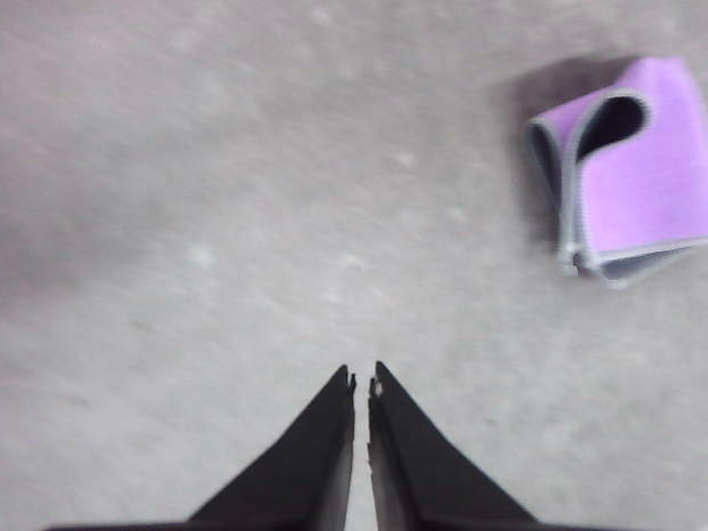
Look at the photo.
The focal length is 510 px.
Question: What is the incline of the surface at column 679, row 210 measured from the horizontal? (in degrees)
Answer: 3

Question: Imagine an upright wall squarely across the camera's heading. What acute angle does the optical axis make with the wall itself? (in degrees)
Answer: 18

